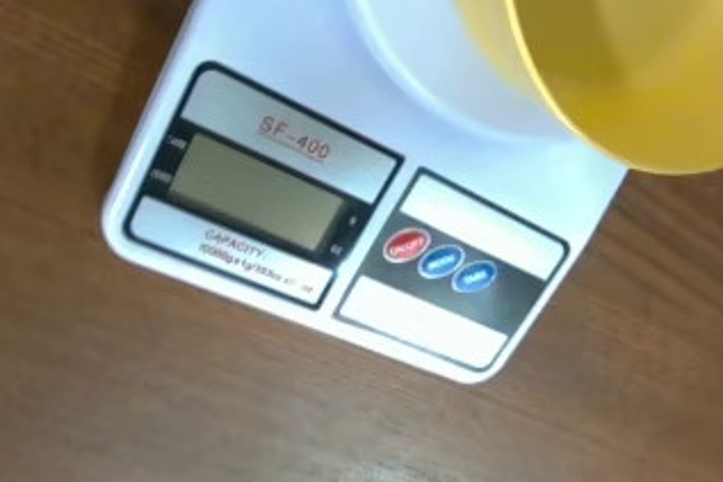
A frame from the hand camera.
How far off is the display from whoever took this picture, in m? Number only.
0.216
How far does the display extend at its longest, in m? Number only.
0.050
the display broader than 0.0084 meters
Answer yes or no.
Yes
